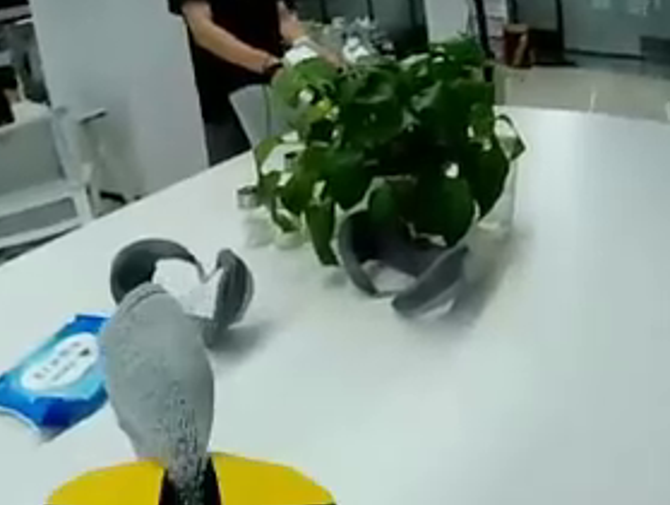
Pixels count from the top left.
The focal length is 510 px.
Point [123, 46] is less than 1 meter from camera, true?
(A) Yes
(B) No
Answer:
(B)
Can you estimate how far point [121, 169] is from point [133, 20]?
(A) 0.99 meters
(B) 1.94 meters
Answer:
(A)
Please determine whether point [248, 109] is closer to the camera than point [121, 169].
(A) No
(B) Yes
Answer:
(B)
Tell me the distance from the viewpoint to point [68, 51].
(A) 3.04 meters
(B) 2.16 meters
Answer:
(A)
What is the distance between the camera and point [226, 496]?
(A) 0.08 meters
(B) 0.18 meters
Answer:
(A)
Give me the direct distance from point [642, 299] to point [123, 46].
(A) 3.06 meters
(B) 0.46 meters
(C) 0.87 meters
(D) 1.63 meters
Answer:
(A)
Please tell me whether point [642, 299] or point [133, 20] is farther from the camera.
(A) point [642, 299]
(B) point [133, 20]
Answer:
(B)
